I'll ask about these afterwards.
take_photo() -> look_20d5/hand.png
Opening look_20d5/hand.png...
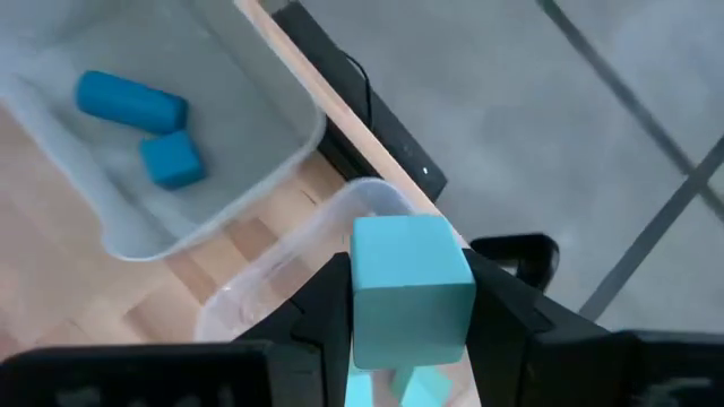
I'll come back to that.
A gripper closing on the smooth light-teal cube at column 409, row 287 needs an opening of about 2.8 centimetres.
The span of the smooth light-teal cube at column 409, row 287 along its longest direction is 4.0 centimetres.
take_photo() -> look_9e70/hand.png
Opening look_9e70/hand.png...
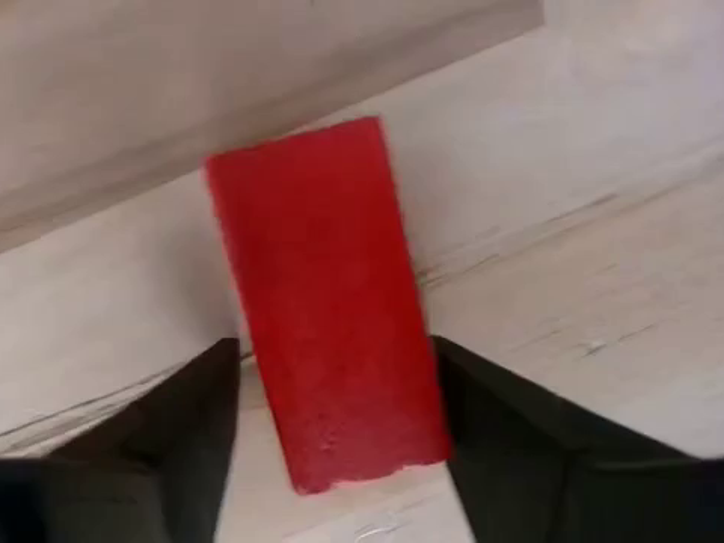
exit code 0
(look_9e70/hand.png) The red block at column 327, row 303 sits 8.1 centimetres from the camera.
